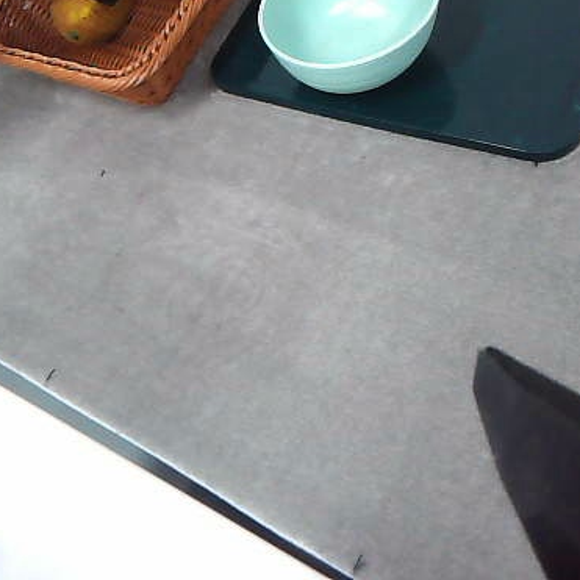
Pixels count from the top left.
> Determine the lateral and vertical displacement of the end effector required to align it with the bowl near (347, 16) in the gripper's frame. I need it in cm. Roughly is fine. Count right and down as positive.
[+10, -1]
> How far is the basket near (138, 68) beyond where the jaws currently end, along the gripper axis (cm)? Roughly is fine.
39
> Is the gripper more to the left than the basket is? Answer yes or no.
no
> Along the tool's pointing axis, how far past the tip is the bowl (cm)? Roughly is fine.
43
